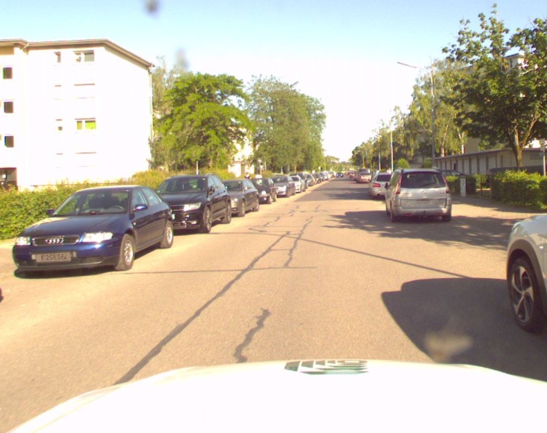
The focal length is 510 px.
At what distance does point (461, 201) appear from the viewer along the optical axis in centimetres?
2214

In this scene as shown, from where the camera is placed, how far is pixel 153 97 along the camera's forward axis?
60403 mm

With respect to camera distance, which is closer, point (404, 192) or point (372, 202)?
point (404, 192)

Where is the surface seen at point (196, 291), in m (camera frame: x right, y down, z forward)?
(-0.97, 0.95, 6.91)

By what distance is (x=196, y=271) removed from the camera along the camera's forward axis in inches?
327

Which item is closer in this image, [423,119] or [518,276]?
[518,276]

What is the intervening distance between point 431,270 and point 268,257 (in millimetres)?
2960

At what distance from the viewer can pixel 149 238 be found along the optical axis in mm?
10194

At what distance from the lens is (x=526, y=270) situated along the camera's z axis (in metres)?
4.57

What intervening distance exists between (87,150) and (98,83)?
16.9 feet

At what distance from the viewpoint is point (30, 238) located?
321 inches

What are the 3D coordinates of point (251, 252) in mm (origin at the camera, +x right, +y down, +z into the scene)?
(-379, 659, 10017)

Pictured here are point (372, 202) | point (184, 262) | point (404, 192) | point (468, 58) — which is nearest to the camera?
point (184, 262)

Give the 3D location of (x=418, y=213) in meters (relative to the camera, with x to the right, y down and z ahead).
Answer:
(4.29, -0.08, 14.40)

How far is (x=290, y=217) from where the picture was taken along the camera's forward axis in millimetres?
17947

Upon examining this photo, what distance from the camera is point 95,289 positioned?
24.5ft

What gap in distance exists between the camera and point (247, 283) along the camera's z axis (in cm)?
715

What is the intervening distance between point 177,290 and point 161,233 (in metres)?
3.87

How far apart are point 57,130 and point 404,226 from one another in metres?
35.0

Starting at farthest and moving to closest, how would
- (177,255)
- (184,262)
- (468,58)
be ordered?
(468,58), (177,255), (184,262)

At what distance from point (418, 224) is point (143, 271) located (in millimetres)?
8329

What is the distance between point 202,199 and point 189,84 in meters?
32.1

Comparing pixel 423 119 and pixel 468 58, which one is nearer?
pixel 468 58
